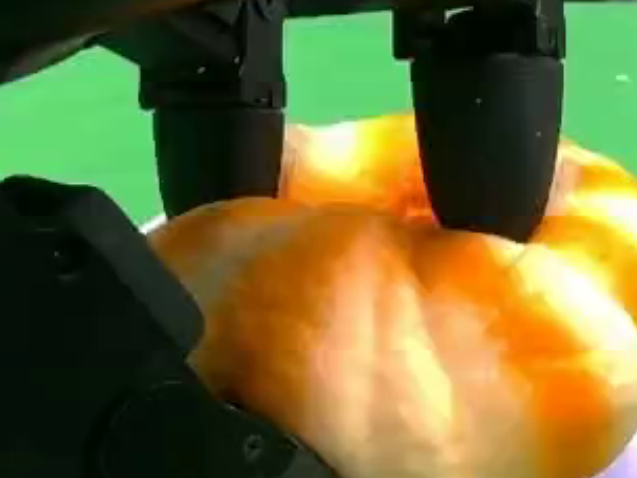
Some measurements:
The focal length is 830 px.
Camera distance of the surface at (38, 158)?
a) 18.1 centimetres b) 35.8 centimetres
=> b) 35.8 centimetres
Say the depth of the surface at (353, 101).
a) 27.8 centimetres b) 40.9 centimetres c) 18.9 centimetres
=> b) 40.9 centimetres
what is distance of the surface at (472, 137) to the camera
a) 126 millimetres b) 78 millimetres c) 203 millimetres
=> a) 126 millimetres
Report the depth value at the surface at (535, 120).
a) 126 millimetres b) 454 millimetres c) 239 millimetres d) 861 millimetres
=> a) 126 millimetres
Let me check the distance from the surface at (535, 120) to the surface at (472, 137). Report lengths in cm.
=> 1.0 centimetres
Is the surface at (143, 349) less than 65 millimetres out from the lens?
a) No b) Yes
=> a) No
